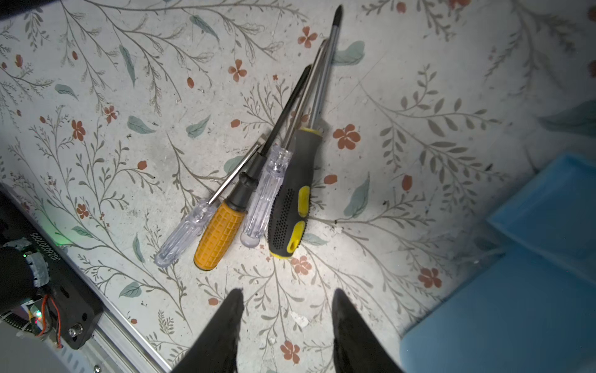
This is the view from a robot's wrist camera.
- camera-to-spot at pixel column 423, row 247 distance (m): 0.14
- distance between the spot at pixel column 358, row 27 and the spot at pixel column 425, row 213 (m): 0.12
- depth excess of the spot at pixel column 128, row 224 over the spot at pixel column 358, row 27 (m): 0.07
